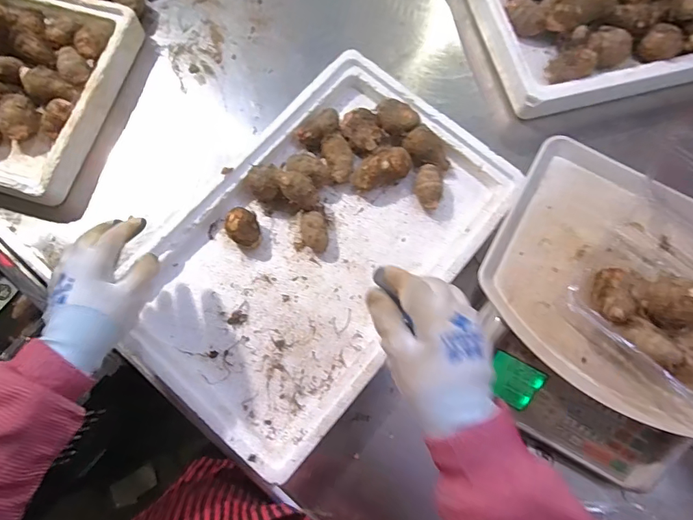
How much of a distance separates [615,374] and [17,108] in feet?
2.459

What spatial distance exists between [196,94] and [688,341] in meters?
0.642

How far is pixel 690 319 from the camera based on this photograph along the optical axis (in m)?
0.417

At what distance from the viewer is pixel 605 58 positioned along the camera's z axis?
0.629 m

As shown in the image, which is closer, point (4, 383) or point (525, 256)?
point (4, 383)

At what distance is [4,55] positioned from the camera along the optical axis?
21.76 inches

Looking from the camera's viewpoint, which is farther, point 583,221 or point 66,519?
point 66,519

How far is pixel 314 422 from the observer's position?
1.562 feet

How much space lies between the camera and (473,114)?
0.646m

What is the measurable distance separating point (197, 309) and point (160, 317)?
44 millimetres

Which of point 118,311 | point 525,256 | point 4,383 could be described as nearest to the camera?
point 4,383

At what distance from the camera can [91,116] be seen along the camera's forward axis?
1.864 feet

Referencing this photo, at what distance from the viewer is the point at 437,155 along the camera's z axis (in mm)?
572

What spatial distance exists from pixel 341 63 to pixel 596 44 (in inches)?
13.83

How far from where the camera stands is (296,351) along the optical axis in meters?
0.516

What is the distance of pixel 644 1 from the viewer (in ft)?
2.112

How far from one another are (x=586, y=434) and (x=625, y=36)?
520mm

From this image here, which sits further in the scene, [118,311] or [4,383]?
[118,311]

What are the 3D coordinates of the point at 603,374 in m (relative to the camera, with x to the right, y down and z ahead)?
(0.244, 0.109, 0.434)

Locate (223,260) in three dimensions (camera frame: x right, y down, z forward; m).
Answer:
(-0.153, 0.000, 0.537)

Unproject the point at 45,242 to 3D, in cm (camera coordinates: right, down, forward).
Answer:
(-40.1, -2.4, 56.4)

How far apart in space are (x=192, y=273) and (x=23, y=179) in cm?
24.6

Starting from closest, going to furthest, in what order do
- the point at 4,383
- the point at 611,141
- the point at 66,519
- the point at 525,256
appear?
1. the point at 4,383
2. the point at 525,256
3. the point at 611,141
4. the point at 66,519
